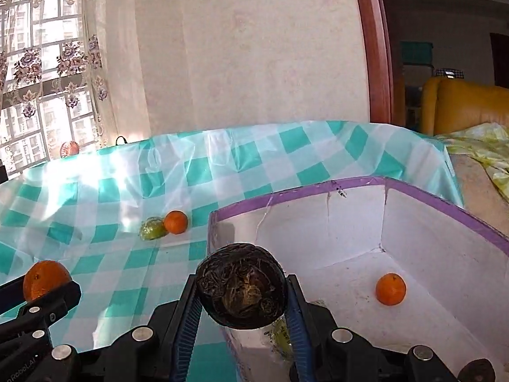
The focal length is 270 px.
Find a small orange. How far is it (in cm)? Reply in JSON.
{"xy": [390, 289], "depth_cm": 26.6}
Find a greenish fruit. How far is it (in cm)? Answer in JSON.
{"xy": [280, 335], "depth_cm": 23.0}
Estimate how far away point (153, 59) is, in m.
0.94
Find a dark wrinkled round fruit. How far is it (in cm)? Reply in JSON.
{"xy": [241, 286], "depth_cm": 10.4}
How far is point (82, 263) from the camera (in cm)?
44.2
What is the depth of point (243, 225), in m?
0.31
